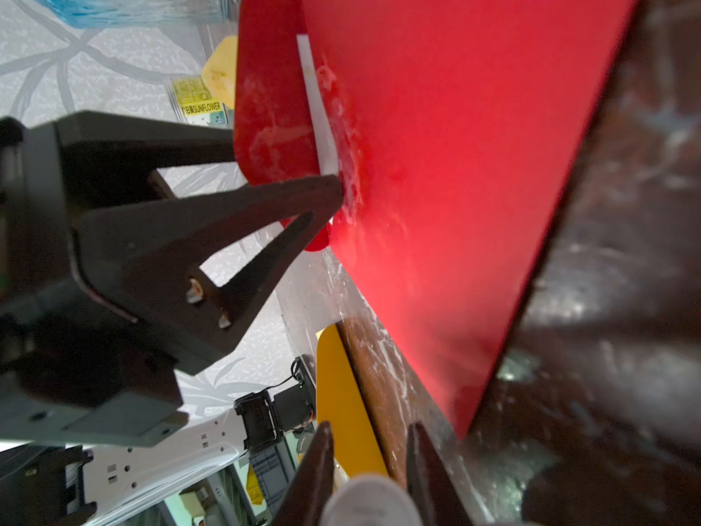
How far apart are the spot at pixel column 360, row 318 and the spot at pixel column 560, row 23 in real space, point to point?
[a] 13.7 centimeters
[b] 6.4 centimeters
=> [a]
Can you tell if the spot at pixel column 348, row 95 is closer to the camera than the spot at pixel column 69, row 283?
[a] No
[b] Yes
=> [a]
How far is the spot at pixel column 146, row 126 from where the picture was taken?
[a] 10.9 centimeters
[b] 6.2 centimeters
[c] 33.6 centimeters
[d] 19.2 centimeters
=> [a]
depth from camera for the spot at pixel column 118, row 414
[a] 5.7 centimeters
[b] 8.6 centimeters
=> [b]
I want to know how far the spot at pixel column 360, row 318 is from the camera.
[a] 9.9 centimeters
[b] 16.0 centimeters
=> [b]
